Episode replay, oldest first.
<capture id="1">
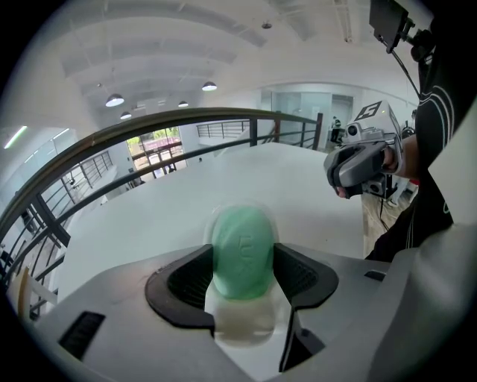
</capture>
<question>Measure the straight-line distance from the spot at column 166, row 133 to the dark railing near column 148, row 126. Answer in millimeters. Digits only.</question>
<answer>7210</answer>
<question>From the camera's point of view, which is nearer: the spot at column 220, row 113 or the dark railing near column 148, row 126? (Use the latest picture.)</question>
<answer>dark railing near column 148, row 126</answer>
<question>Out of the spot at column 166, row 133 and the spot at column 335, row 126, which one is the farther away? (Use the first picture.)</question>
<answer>spot at column 166, row 133</answer>
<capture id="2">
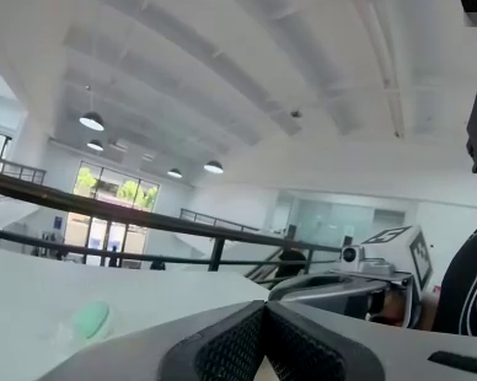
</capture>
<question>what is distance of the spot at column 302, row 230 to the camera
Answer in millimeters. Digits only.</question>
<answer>6297</answer>
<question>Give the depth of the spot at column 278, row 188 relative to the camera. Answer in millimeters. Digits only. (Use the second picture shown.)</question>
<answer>5354</answer>
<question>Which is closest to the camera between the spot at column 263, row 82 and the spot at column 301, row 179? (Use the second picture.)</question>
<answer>spot at column 263, row 82</answer>
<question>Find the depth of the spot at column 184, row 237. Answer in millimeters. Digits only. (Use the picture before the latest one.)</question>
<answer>191</answer>
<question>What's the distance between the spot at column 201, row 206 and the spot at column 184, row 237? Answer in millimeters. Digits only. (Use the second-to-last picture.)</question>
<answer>96</answer>
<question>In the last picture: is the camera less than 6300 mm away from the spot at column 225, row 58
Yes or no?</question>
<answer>yes</answer>
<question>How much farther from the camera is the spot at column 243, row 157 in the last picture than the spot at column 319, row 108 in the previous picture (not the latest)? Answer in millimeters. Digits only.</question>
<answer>2855</answer>
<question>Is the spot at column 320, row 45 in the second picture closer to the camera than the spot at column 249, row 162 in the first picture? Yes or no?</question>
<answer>no</answer>
